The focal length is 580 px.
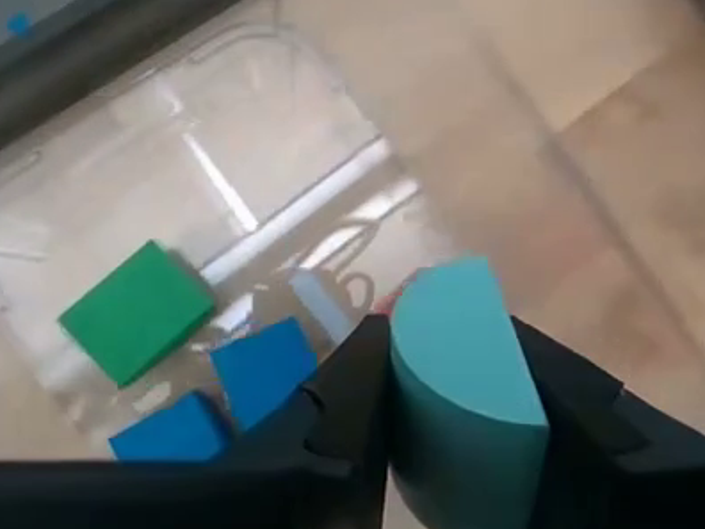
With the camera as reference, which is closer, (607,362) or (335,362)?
(335,362)

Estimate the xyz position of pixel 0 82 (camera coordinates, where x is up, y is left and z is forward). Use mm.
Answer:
(61, 117, 195)

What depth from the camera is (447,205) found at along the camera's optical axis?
22.3 centimetres

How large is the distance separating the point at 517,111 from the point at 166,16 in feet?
0.451

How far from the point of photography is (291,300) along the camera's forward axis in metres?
0.215

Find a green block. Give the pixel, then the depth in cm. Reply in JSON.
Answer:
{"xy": [137, 312], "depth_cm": 18.9}

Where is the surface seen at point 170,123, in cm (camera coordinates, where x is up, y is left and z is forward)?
(5.2, 6.7, 21.5)

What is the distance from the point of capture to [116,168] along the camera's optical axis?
212mm

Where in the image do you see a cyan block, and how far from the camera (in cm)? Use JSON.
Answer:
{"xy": [454, 335], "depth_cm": 8.8}

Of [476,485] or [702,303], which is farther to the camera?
[702,303]

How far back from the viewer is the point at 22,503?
3.7cm

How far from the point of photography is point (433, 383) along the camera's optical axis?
0.260ft

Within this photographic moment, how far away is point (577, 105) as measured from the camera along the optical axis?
23.1cm

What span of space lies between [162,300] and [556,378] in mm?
143

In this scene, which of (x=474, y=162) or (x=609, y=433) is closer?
(x=609, y=433)

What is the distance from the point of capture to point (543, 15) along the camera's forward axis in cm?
23.3

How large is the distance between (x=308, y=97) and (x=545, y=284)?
117 millimetres

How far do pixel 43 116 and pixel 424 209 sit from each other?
0.142 m

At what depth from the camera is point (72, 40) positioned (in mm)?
198
